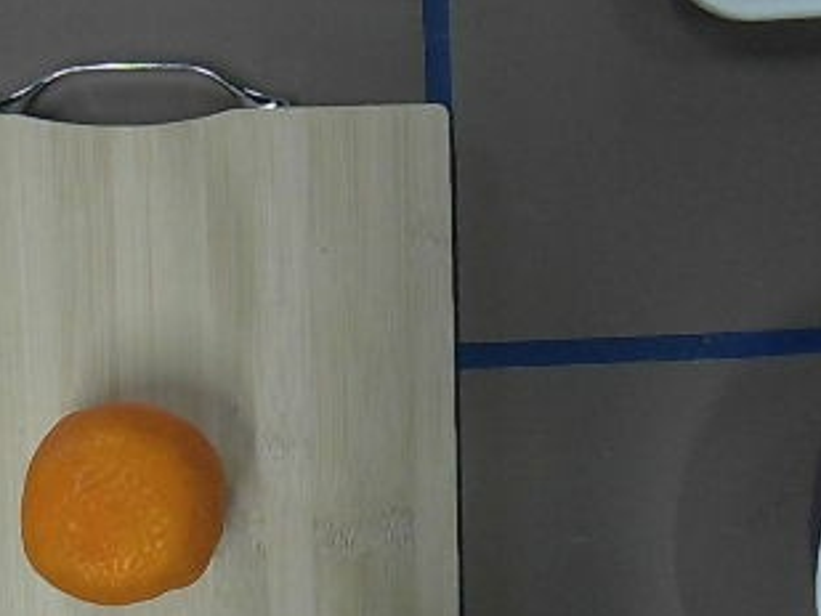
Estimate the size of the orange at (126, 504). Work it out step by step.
Actual span ≈ 6.9 cm
Edge pixels: (22, 504), (224, 504)
Span in the image = 224 - 22 = 202 px
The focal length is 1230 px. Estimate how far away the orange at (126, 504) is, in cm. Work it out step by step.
Depth = focal length × actual span / span in the image = 1230 × 6.9 / 202 = 42.0 cm
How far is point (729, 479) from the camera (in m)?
0.48
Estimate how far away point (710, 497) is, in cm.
47.9
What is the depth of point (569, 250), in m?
0.47
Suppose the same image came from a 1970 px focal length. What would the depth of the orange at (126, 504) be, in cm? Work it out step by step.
Depth = focal length × actual span / span in the image = 1970 × 6.9 / 202 = 67.3 cm
